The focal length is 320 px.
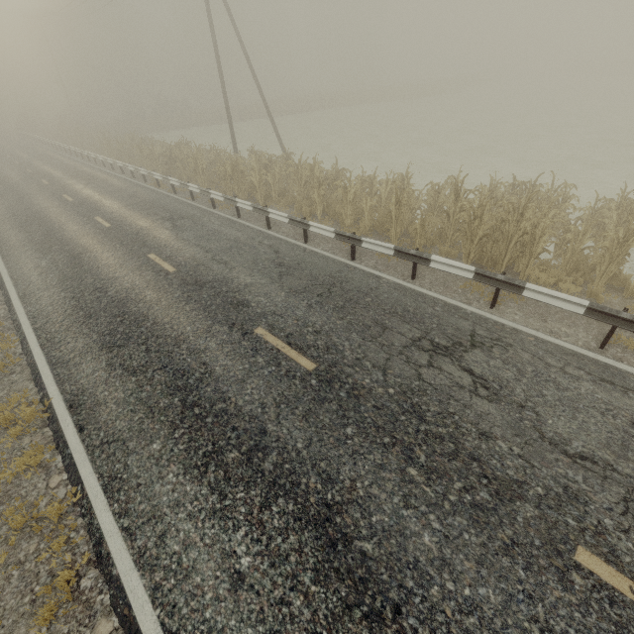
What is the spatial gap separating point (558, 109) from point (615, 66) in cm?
3283

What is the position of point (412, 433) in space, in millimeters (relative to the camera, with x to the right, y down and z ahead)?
(1415, 1723, 4691)

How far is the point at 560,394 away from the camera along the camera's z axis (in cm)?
507

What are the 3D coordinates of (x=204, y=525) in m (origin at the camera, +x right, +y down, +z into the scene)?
(-1.43, 2.64, 4.02)

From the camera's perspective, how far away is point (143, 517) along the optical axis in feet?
13.7

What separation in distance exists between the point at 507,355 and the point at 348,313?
3184 millimetres

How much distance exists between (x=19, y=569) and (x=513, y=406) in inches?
280

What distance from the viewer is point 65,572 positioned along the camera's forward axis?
376 cm

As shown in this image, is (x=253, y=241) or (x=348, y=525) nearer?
(x=348, y=525)

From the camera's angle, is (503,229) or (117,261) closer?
(503,229)

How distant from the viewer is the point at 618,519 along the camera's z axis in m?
3.66

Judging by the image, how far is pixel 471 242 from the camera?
8211mm

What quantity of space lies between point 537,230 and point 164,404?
8941 millimetres

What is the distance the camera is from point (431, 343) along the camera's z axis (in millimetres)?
6191

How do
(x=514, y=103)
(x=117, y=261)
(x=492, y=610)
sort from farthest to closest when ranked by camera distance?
(x=514, y=103) → (x=117, y=261) → (x=492, y=610)

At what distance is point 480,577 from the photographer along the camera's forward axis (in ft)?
11.0

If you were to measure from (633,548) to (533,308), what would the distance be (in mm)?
4804

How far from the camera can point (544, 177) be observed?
16.1 meters

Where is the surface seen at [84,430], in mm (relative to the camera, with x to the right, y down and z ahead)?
(-3913, 1911, 5340)

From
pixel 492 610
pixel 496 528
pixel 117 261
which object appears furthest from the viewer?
pixel 117 261

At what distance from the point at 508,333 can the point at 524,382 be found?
1.34 meters

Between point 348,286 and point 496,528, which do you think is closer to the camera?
point 496,528
